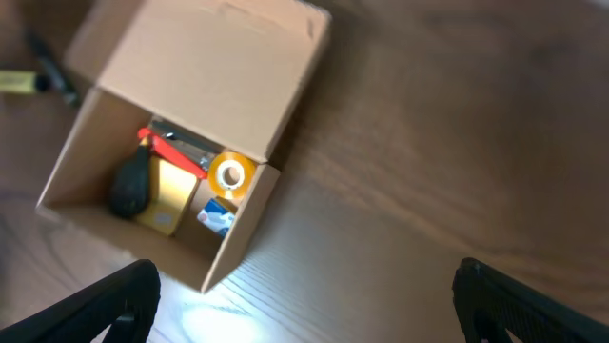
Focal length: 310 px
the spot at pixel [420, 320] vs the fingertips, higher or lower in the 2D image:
lower
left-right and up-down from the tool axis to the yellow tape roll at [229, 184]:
left by 8.9 cm, then down by 10.2 cm
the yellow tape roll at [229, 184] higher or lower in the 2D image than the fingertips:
higher
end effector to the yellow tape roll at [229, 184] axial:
26.4 cm
